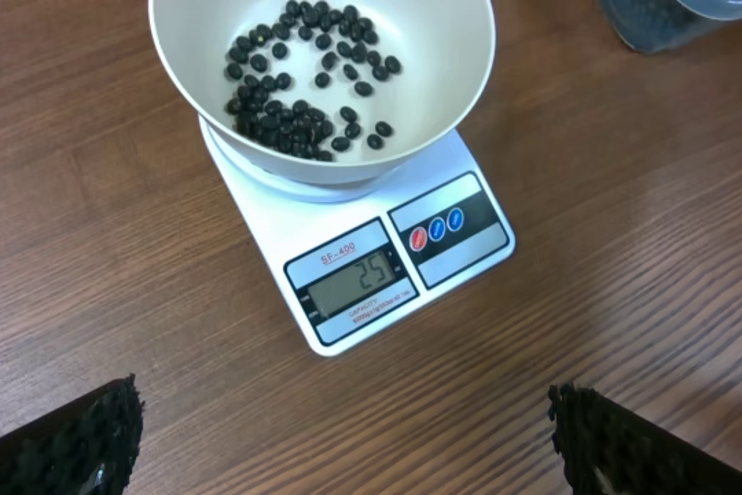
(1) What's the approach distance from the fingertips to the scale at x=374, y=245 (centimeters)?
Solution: roughly 17.8 centimeters
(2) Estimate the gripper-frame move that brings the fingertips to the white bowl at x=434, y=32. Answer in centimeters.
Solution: right by 4.6 centimeters; up by 7.1 centimeters; forward by 22.7 centimeters
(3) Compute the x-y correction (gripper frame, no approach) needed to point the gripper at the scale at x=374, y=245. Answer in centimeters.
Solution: right by 1.0 centimeters; down by 4.7 centimeters
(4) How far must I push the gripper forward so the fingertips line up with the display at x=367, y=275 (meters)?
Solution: roughly 0.167 meters
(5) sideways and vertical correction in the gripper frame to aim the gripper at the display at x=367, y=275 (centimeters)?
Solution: right by 0.6 centimeters; down by 6.2 centimeters
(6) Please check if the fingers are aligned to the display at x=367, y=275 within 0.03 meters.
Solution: no
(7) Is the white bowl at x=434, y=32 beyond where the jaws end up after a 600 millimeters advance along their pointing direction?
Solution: no
